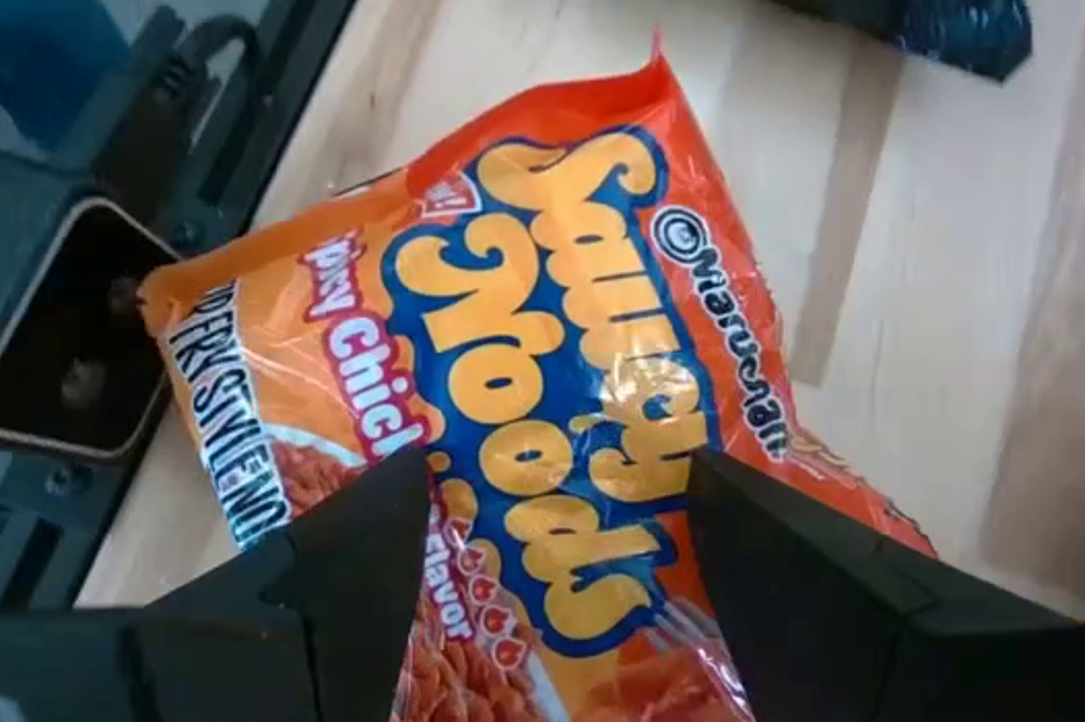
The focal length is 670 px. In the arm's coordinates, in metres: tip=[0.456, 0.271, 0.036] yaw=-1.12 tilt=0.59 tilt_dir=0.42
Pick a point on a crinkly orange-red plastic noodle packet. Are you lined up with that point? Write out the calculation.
Crinkly orange-red plastic noodle packet: pixel (551, 382)
Where the gripper would land: (570, 477)
Error right in the image ≈ -0.004 m
Error up in the image ≈ 0.013 m
Image right, in the arm's axes = (cos(yaw), sin(yaw)) = (cos(-1.12), sin(-1.12)) = (0.436, -0.900)
Image up, in the arm's axes = (-sin(yaw), cos(yaw)) = (0.900, 0.436)
Move = error right × image right + error up × image up = -0.004 × (0.436, -0.900) + 0.013 × (0.900, 0.436) = (0.010, 0.009) m
Target = tip + move = (0.456, 0.271) + (0.010, 0.009) = (0.466, 0.280) m
Length of the move = √(0.010² + 0.009²) = 0.013 m
Lined up (within 0.02 m)? 0.013 < 0.02, so yes
